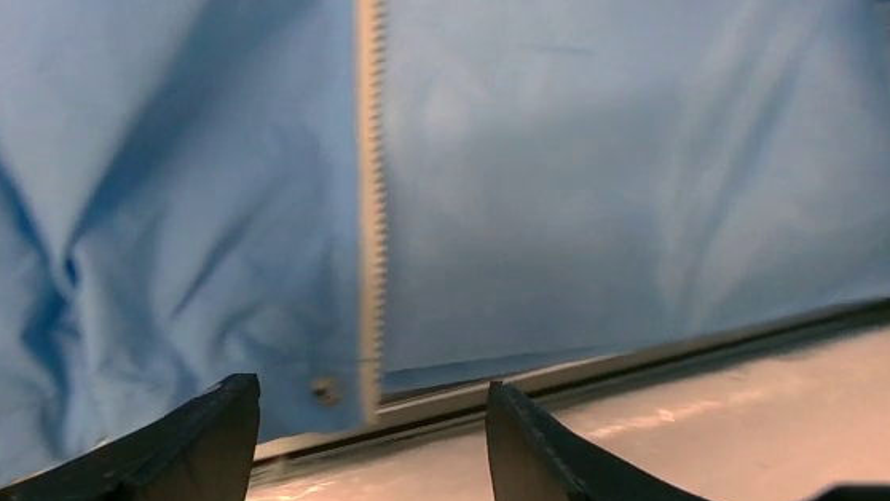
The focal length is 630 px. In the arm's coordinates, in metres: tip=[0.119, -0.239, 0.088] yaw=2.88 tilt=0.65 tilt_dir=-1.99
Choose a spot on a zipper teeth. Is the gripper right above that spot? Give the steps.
Zipper teeth: pixel (370, 29)
Spot straight below the gripper: (355, 332)
Error right in the picture ≈ 0.004 m
Error up in the picture ≈ 0.092 m
Picture right, in the arm's axes = (cos(yaw), sin(yaw)) = (cos(2.88), sin(2.88)) = (-0.966, 0.259)
Picture up, in the arm's axes = (-sin(yaw), cos(yaw)) = (-0.259, -0.966)
Move = error right * picture right + error up * picture up = 0.004 * (-0.966, 0.259) + 0.092 * (-0.259, -0.966) = (-0.028, -0.088) m
Target = tip + move = (0.119, -0.239) + (-0.028, -0.088) = (0.091, -0.327) m
Length of the move = sqrt((-0.028)^2 + (-0.088)^2) = 0.092 m
Lined up (within 0.02 m)? 0.092 >= 0.02, so no
